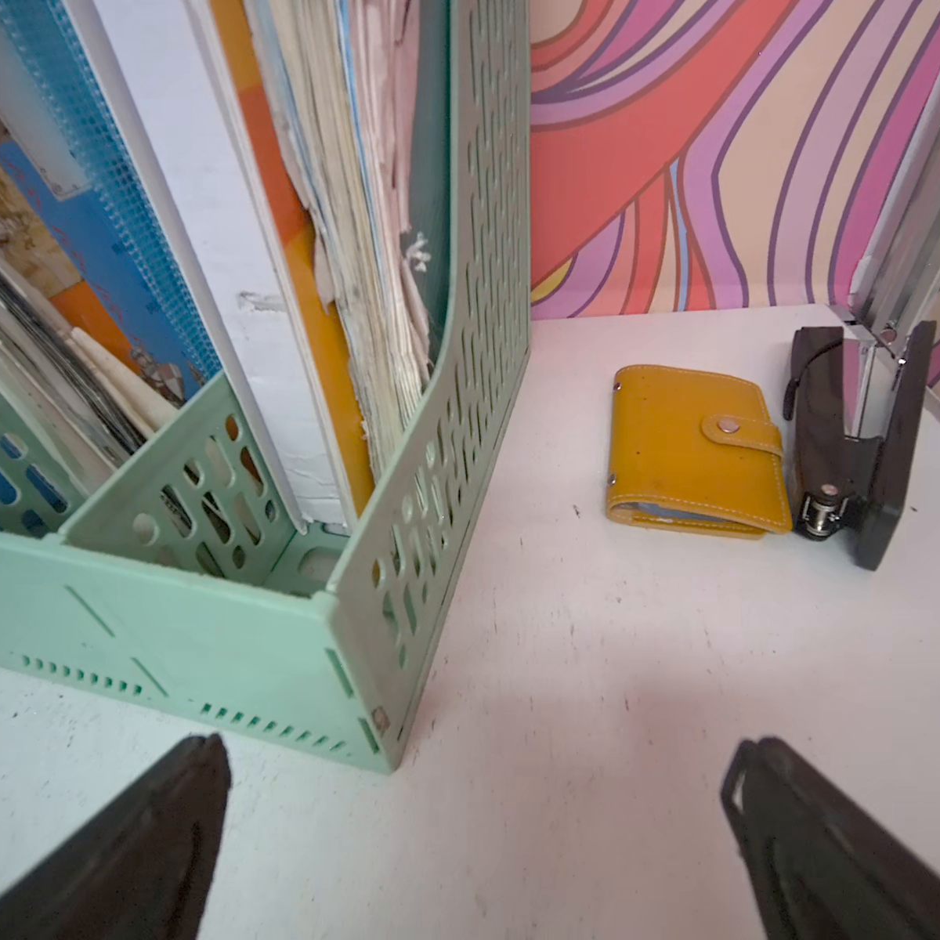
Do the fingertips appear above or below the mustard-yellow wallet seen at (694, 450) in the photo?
The fingertips appear below the mustard-yellow wallet seen at (694, 450) in the photo.
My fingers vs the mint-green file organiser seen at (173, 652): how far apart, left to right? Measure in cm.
About 9.8 cm to the left, I think.
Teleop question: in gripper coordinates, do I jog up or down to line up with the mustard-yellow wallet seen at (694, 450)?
Shift down.
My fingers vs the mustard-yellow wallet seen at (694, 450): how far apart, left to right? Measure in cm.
About 10.1 cm to the right, I think.
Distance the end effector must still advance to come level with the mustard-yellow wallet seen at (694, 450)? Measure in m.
I'd say 0.181 m.
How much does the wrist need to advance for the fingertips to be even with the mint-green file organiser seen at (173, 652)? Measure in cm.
About 5.7 cm along the axis.
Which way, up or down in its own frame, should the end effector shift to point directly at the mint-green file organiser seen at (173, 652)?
You'd move down.
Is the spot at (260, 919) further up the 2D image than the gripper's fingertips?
No.
